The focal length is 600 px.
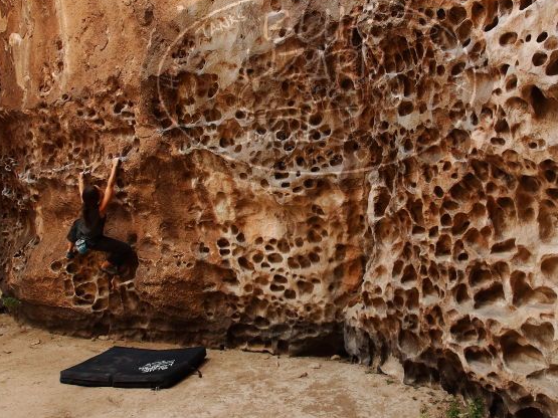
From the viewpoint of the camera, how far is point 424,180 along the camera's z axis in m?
3.21

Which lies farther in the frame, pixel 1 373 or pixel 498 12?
pixel 1 373

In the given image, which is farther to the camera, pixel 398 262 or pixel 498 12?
pixel 398 262

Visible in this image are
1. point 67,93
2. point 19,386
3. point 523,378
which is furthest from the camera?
point 67,93

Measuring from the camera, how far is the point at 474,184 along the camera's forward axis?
2.93 meters

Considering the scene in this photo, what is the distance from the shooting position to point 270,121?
3.92m

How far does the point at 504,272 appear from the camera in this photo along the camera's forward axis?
279 cm

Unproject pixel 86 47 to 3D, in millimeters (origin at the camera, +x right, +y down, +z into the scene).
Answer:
(-1477, -1246, 4690)

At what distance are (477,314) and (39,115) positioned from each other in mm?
3865

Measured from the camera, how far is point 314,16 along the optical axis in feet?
12.2

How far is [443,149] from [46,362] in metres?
3.04

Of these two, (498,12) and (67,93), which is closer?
(498,12)

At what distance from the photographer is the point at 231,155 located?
4.03 m

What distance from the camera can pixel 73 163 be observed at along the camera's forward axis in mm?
4814

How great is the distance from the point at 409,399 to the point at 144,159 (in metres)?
2.42

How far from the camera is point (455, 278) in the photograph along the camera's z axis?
9.94 feet

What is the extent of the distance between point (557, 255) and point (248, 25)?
244 centimetres

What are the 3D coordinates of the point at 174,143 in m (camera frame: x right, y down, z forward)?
(-0.72, -0.46, 4.22)

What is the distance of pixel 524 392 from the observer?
2.62m

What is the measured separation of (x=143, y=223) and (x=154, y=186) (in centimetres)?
31

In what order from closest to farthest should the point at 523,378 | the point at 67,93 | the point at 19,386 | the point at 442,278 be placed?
the point at 523,378 → the point at 442,278 → the point at 19,386 → the point at 67,93

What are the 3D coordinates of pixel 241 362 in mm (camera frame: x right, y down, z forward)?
(-238, 997, 3966)

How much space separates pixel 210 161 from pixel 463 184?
1.82 metres
